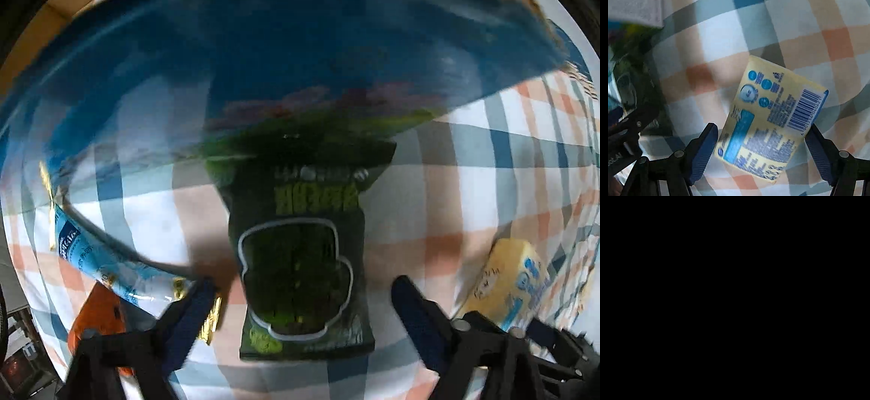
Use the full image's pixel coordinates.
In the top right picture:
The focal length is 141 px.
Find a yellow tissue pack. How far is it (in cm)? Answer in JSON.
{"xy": [768, 115], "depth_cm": 9.9}
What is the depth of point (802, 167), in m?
0.152
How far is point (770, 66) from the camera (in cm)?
9.9
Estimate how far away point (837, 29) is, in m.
0.119
